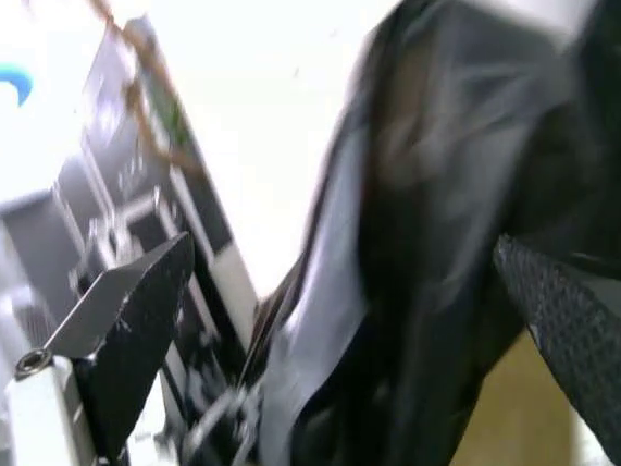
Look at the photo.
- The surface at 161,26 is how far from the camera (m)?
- Around 0.771 m.
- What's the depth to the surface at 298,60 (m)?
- Around 0.601 m.
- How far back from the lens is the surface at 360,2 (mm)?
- Around 511 mm.
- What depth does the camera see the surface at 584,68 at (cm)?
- Around 36.1 cm.
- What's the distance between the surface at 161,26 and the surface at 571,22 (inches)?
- Around 29.3 in.
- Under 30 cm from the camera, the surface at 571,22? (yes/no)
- No.
